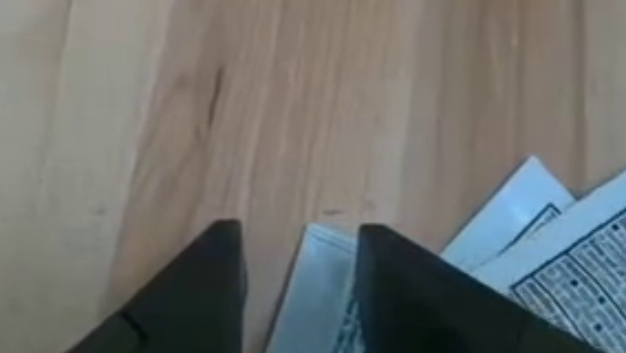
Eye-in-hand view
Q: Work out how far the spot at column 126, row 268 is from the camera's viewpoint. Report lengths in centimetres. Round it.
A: 9 cm
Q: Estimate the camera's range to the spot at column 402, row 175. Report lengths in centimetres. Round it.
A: 10 cm
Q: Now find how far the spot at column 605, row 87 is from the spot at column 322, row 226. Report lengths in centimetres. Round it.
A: 5 cm
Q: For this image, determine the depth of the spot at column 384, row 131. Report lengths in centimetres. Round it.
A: 10 cm
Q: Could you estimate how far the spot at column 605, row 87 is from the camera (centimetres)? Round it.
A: 11 cm
